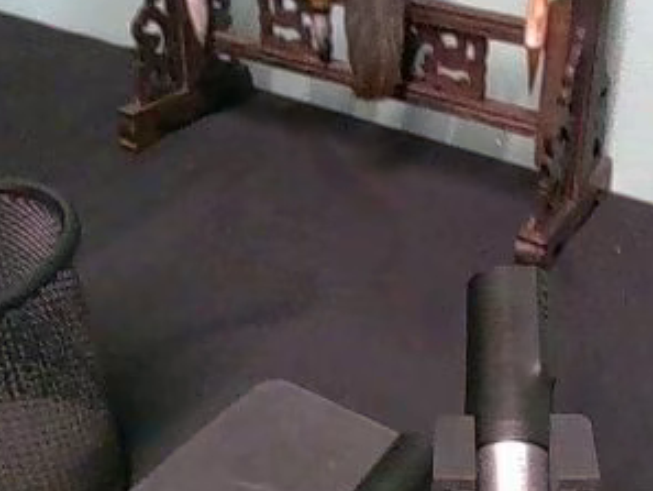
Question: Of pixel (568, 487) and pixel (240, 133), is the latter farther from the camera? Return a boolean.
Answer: True

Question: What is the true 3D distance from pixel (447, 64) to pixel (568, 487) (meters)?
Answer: Just about 0.308 metres.

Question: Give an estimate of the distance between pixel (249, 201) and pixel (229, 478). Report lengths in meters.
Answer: About 0.186 metres, straight-line.

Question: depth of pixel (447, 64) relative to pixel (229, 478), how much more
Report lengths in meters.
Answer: Just about 0.114 metres.

